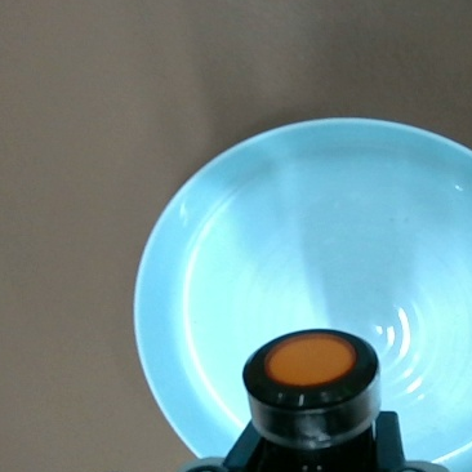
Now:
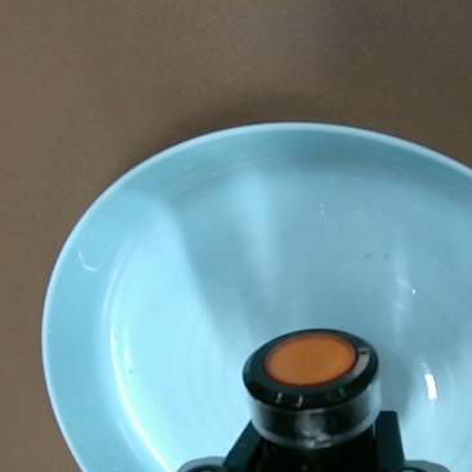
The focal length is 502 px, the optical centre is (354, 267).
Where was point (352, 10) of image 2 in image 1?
[383, 41]
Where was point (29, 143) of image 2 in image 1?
[125, 137]
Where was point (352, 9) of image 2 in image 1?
[383, 40]
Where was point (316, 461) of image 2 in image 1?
moved
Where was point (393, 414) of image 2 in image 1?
on the gripper
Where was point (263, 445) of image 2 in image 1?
on the gripper
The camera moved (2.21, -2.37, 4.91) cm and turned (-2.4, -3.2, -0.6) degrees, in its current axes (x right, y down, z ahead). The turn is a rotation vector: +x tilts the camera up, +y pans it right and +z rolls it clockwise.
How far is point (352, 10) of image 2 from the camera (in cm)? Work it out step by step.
Match in image 1: (383, 41)
Lens distortion: small
Corrected for the turn = (383, 41) rotated by (2.4, 3.2, 0.6) degrees = (415, 14)
Shift in x = 415 - 352 = 63 px
Pixels from centre = 415 - 354 = 61 px
Depth = (focal length × move right - pixels from centre × move ahead) / shift = (502 × 2.21 - 61 × 4.91) / 63 = (1109.42 - 299.51) / 63 = 809.91 / 63 = 12.9 cm
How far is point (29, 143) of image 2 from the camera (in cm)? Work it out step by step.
Match in image 1: (125, 137)
Lens distortion: too large to triangulate
Estimated depth ≈ 16.1 cm
